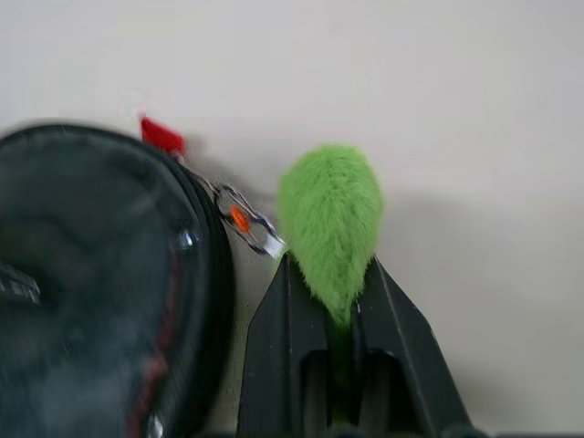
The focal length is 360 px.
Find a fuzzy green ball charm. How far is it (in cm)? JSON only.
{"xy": [328, 219], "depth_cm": 7.1}
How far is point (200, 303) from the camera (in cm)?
11.7
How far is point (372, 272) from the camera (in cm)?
7.3
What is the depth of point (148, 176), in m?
0.142
